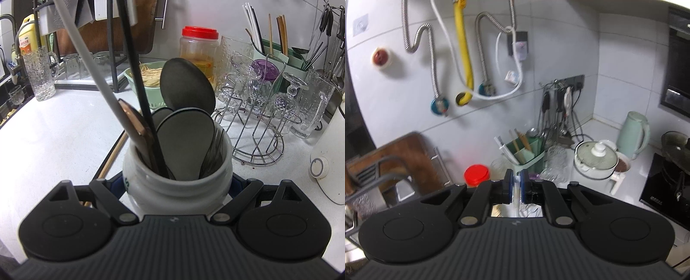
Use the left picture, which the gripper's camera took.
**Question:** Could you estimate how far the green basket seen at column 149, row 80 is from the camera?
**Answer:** 32.1 cm from the camera.

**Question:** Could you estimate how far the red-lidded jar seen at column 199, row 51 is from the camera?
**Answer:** 33.8 cm from the camera.

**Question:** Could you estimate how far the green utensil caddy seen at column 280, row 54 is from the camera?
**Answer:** 29.8 cm from the camera.

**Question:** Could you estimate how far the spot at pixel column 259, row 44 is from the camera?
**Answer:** 27.8 cm from the camera.

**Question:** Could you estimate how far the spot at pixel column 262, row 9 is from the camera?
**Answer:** 28.5 cm from the camera.

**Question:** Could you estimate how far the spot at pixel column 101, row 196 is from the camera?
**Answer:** 6.6 cm from the camera.

